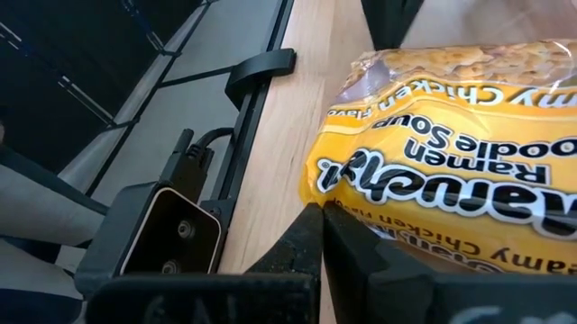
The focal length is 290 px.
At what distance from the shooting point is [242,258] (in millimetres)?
145

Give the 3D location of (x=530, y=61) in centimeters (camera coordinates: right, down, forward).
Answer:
(8.4, -3.6, 10.1)

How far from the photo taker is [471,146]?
0.296ft

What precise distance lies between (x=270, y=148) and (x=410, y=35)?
0.123 m

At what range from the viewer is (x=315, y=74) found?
211mm

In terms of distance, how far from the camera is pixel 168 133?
1729 millimetres

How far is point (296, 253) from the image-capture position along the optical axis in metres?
0.066

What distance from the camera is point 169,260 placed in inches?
4.69

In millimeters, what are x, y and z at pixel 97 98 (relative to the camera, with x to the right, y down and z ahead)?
(-1357, -461, 2044)

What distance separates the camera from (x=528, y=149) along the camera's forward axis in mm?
84

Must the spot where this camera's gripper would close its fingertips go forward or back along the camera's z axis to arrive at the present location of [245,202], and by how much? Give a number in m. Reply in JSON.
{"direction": "forward", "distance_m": 0.056}

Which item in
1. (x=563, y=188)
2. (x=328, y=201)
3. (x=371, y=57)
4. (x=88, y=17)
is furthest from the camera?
(x=88, y=17)

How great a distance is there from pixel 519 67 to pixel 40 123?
2331 millimetres

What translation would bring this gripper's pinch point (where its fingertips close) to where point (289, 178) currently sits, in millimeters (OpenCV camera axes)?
(-10, -10, 55)

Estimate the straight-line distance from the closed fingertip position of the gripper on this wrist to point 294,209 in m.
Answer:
0.043

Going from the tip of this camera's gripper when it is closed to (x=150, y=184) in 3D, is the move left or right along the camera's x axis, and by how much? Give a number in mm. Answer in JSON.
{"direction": "left", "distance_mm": 69}

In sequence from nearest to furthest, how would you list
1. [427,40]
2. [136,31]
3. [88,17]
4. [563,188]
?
[563,188], [427,40], [88,17], [136,31]

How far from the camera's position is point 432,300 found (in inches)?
1.42

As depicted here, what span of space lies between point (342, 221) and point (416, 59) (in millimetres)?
81

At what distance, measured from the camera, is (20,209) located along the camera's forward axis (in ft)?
2.009

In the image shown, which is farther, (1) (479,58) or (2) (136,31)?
(2) (136,31)

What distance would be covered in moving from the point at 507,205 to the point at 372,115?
0.171 ft

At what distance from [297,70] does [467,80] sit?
0.448 ft

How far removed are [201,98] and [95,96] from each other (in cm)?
84.0

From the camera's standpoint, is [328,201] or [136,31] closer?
[328,201]

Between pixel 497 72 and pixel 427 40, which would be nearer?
pixel 497 72

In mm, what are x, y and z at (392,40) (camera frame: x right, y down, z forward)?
(52, -62, 147)
